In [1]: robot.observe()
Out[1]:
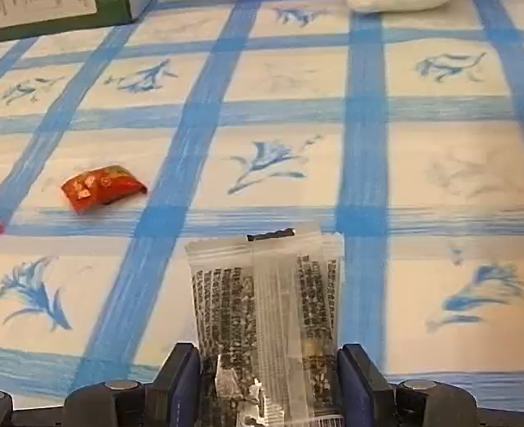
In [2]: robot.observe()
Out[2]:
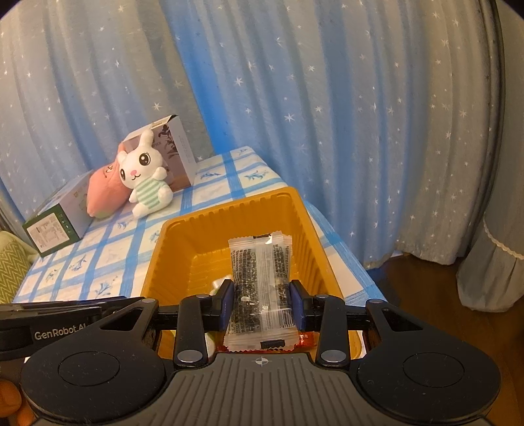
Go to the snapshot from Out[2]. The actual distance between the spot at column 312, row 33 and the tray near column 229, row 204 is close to 0.567 metres.
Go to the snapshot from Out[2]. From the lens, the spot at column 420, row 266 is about 1.097 metres away.
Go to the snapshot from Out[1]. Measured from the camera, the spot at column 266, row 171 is 0.379 metres away.
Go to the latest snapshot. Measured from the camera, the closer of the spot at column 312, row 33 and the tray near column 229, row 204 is the tray near column 229, row 204.
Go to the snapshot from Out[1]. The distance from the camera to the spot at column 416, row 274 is 0.301 metres.
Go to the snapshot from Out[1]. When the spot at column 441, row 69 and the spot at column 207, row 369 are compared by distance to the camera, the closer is the spot at column 207, row 369.
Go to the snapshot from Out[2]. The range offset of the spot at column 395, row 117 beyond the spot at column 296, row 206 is 0.378 metres.
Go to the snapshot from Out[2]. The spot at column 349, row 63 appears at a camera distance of 0.613 metres.
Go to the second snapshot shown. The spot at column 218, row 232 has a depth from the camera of 0.383 metres.
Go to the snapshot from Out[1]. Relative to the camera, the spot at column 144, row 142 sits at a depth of 0.423 metres.
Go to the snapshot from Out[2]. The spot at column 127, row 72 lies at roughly 0.583 metres from the camera.
